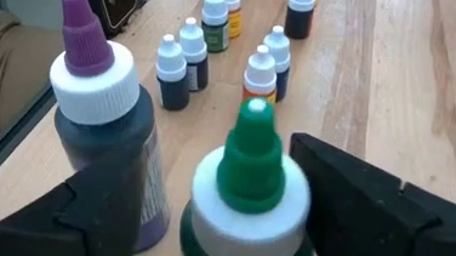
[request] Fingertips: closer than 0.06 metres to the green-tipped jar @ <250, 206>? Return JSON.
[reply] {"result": true}
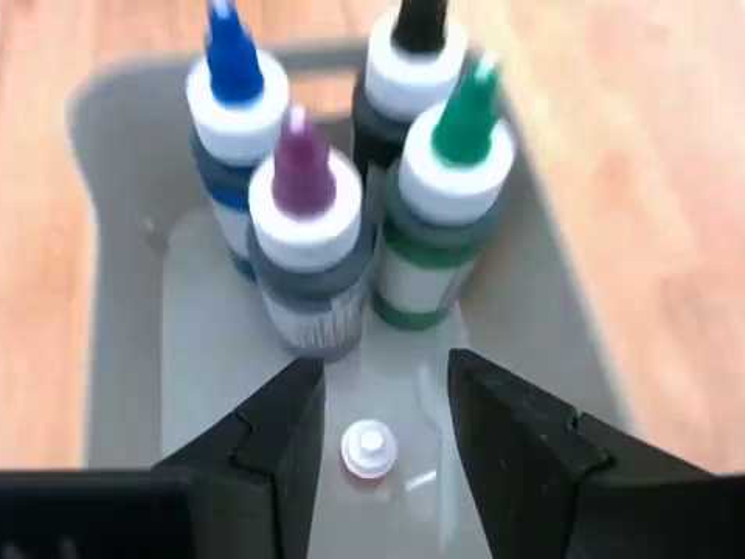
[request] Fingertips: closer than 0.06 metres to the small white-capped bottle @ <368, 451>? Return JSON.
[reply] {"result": false}
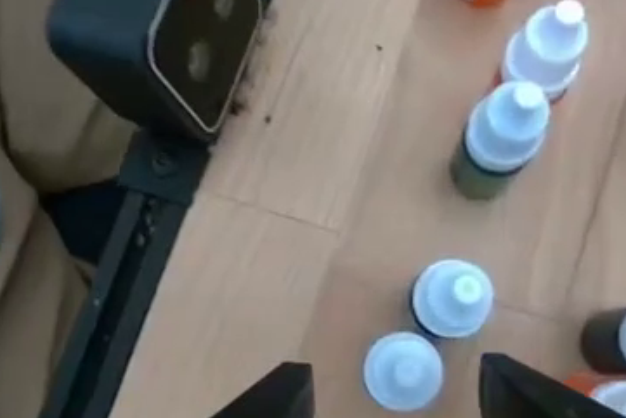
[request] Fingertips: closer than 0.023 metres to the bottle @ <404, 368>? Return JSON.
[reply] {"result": true}
